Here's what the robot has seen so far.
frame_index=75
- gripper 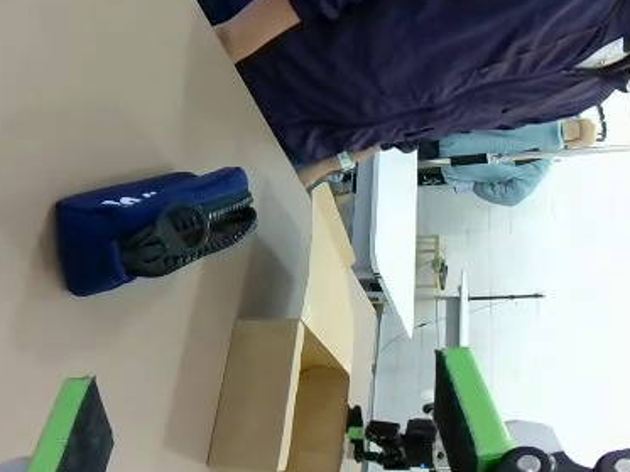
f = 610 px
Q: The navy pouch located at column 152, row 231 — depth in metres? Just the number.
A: 0.42
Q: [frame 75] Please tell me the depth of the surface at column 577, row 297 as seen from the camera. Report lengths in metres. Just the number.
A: 4.48
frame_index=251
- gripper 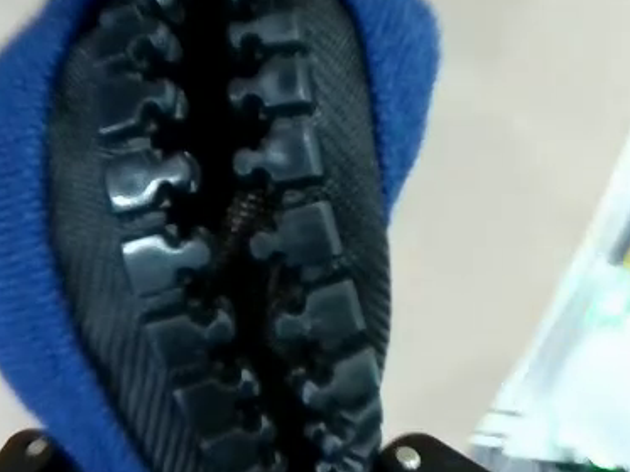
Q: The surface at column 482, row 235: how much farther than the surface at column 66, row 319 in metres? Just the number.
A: 0.31
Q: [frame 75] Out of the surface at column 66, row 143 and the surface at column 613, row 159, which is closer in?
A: surface at column 66, row 143
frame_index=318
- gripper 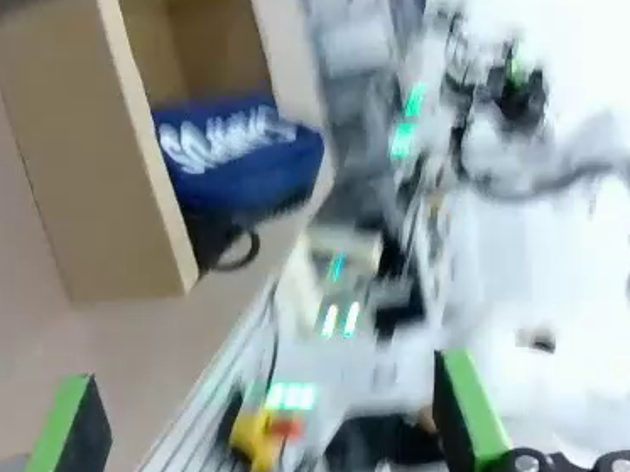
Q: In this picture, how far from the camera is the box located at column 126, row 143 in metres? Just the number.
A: 0.31
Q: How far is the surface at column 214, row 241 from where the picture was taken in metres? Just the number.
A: 0.37
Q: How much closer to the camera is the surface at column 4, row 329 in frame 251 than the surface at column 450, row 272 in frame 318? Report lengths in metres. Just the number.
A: 2.59
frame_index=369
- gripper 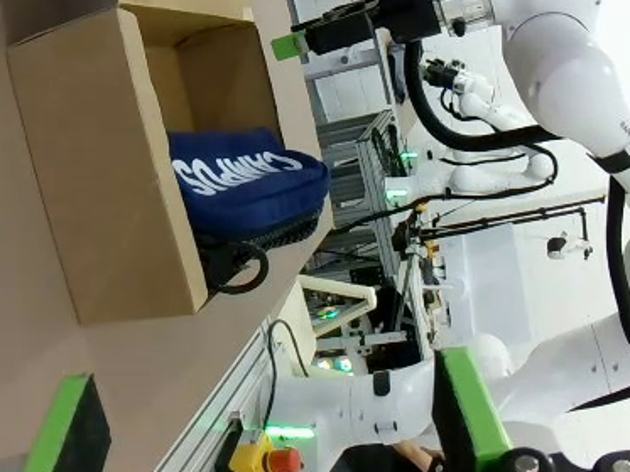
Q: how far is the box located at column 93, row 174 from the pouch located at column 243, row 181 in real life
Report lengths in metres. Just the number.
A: 0.12
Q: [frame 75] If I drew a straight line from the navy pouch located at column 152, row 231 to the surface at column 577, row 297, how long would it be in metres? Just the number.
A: 4.63
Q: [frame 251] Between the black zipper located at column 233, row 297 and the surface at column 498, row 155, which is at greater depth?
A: surface at column 498, row 155
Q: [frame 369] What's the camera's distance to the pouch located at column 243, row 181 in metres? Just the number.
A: 0.43
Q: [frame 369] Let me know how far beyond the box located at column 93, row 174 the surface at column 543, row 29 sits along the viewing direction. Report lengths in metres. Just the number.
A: 0.19
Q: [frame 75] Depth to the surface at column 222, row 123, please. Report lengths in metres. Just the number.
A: 0.72
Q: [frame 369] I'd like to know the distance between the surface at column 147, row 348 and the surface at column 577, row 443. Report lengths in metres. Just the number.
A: 3.33
